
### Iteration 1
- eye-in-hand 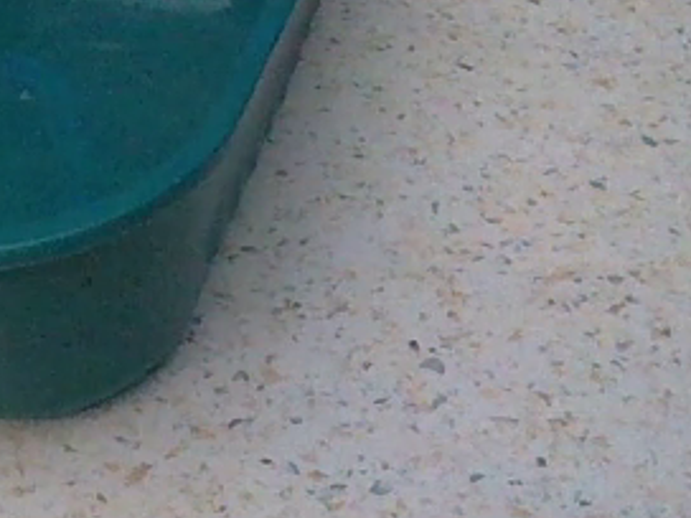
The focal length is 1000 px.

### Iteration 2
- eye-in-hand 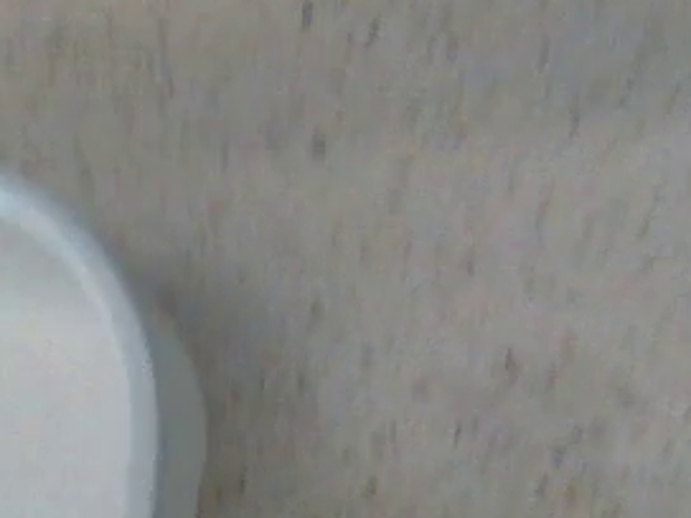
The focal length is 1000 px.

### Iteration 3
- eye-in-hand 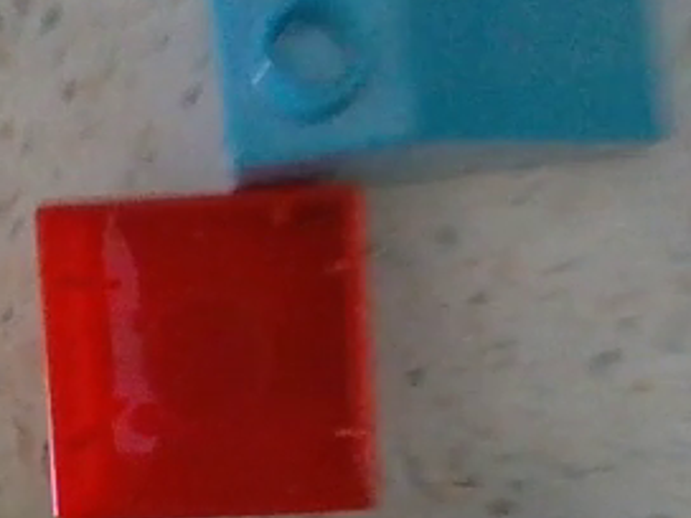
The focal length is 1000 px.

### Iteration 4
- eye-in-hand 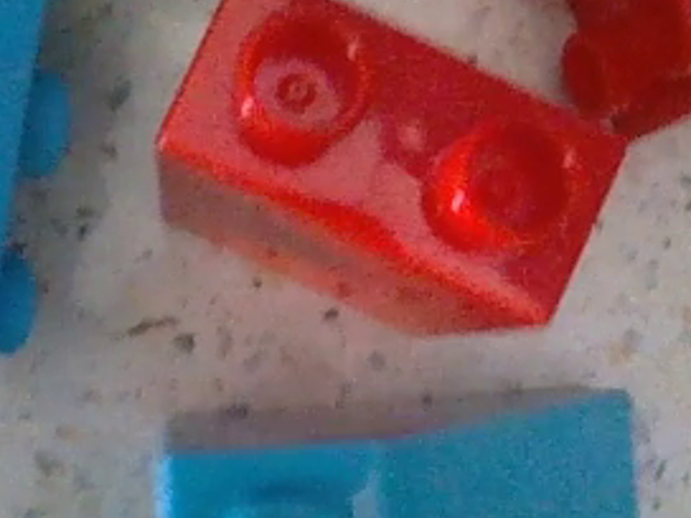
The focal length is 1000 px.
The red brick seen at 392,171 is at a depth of 7.1 cm.
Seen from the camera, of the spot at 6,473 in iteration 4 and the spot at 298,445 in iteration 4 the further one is the spot at 6,473 in iteration 4.
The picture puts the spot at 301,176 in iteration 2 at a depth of 22.5 cm.
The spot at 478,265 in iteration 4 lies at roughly 7.2 cm from the camera.
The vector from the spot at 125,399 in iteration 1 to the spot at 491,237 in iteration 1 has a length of 10.1 cm.
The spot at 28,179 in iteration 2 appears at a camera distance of 23.7 cm.
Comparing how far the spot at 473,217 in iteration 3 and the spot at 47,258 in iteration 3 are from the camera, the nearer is the spot at 47,258 in iteration 3.
